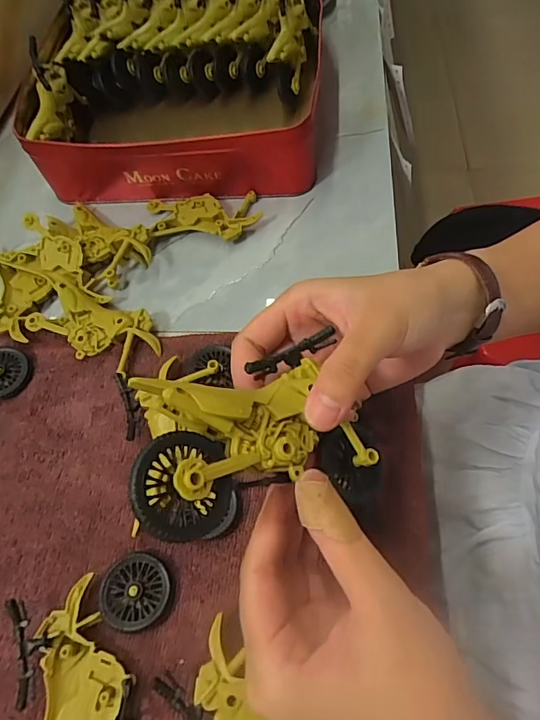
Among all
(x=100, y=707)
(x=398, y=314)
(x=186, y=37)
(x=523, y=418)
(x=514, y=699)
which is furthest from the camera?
(x=186, y=37)

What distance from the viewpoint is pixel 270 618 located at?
0.183 m

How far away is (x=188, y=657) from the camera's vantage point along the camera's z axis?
0.869ft

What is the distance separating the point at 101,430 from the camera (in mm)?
323

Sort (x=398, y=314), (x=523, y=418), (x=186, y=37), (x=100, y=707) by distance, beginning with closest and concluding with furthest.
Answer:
(x=398, y=314), (x=100, y=707), (x=523, y=418), (x=186, y=37)

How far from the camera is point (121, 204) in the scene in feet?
1.353

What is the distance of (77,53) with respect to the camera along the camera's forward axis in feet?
1.374

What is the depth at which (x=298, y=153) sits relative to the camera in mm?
354

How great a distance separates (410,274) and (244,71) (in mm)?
318

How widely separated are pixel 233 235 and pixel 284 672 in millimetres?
291

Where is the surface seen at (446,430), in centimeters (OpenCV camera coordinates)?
(14.2, 5.6, 38.3)

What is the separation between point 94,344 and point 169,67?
27.4cm

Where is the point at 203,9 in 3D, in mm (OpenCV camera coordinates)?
(-62, -325, 423)

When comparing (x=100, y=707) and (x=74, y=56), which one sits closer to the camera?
(x=100, y=707)

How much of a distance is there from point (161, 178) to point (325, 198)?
0.444ft

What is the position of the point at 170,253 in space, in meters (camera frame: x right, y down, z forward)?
(-0.080, -0.087, 0.384)

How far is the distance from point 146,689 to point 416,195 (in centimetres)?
140.2

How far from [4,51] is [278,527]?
20.35 inches

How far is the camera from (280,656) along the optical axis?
17.6 cm

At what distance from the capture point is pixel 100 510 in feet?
0.984

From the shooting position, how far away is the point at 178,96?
443 mm

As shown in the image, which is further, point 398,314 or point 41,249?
point 41,249

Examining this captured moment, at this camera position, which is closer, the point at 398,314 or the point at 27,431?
the point at 398,314
